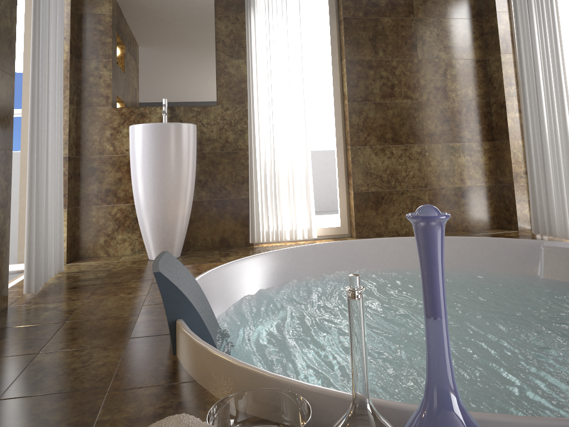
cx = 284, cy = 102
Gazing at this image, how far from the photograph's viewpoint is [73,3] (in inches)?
137

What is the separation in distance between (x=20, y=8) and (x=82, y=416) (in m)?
2.87

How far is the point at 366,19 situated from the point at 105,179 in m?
2.40

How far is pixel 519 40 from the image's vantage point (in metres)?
3.66

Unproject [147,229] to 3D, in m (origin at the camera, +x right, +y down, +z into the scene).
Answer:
(-0.90, 0.83, 3.16)

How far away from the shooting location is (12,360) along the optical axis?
1557 mm

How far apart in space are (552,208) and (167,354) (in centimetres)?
301

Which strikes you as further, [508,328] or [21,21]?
[21,21]

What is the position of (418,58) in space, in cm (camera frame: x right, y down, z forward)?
(112, -37, 404)

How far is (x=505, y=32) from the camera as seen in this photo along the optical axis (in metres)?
3.99

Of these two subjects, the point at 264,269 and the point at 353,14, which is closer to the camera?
the point at 264,269

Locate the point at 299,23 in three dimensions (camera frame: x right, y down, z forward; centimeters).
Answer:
(12, -64, 386)

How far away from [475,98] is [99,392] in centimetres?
360

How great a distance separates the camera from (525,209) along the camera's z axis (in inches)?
150

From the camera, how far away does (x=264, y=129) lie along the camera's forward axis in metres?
3.68

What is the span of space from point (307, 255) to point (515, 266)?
930 millimetres

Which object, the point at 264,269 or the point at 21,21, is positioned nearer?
the point at 264,269

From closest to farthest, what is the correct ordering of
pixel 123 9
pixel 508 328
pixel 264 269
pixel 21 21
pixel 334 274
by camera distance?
pixel 508 328 < pixel 264 269 < pixel 334 274 < pixel 21 21 < pixel 123 9

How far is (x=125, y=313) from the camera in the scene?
2.02 m

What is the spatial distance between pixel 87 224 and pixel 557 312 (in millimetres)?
2957

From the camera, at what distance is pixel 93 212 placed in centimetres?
344

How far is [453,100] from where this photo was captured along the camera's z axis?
405cm

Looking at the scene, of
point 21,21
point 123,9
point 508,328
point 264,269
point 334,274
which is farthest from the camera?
point 123,9
